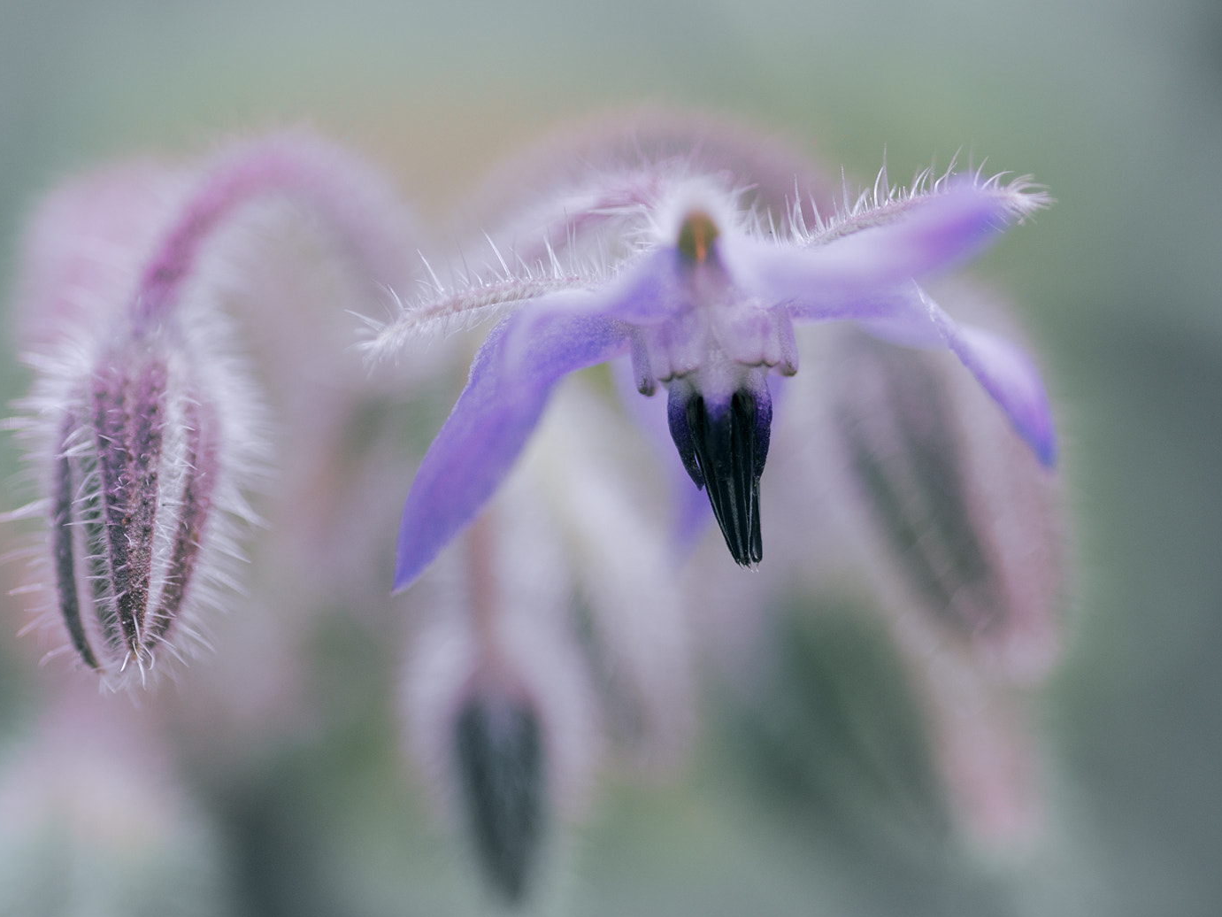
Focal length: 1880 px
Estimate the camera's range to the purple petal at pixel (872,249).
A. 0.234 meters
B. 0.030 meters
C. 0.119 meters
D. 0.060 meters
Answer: D
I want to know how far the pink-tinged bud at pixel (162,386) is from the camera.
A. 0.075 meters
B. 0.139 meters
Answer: A
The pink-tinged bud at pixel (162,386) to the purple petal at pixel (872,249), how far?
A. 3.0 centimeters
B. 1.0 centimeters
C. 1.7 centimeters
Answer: A
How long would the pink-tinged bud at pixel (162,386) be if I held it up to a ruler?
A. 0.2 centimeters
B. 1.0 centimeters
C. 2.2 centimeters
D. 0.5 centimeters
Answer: C
